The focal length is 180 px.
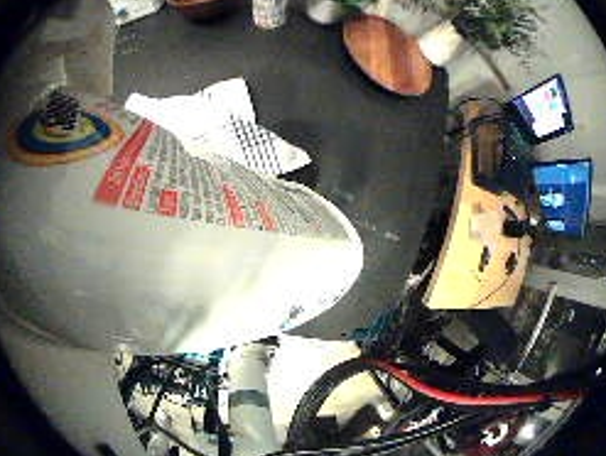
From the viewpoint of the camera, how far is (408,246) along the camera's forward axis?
1.328 feet

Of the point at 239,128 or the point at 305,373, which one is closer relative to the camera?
the point at 239,128

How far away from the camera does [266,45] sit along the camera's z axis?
266 mm

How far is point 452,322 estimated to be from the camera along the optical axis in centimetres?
132.3

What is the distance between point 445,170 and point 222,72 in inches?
40.27

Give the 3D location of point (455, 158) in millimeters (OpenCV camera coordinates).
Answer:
(816, -350, 750)

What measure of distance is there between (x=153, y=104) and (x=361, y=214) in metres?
0.432

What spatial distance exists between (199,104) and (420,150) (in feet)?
1.573

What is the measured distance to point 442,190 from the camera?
31.49 inches

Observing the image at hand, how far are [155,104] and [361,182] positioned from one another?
403 mm

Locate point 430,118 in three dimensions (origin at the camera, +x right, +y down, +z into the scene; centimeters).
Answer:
(34.3, -28.2, 37.1)

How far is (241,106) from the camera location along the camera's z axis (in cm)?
26.3

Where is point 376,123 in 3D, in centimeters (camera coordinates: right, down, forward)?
(16.1, -22.3, 34.2)

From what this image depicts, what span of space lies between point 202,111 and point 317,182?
0.235 metres

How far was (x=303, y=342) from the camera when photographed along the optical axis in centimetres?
97.7

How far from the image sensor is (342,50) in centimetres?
29.8

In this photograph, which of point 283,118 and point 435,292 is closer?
point 283,118

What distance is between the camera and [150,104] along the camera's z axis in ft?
0.647

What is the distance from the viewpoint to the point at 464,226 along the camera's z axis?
463mm

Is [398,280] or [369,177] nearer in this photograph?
[369,177]

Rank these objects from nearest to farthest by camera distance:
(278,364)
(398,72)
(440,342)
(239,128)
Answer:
(239,128) → (398,72) → (278,364) → (440,342)

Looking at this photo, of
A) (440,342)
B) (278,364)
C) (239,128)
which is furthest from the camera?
(440,342)

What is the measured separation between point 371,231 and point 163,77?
0.550 metres
